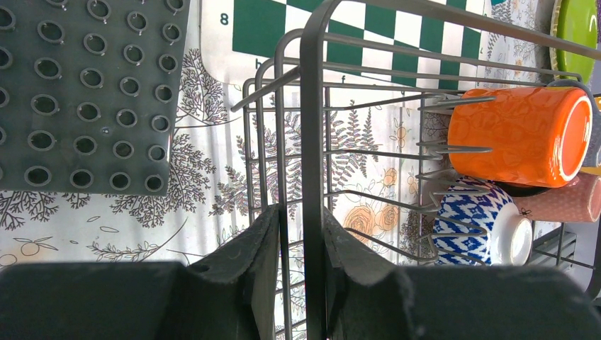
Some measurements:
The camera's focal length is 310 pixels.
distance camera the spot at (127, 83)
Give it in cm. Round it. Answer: 15 centimetres
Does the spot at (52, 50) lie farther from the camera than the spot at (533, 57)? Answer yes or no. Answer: no
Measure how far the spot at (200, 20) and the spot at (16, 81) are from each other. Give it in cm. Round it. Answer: 9 centimetres
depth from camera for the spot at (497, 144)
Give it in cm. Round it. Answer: 26 centimetres
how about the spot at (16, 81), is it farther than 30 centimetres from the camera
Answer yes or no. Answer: no
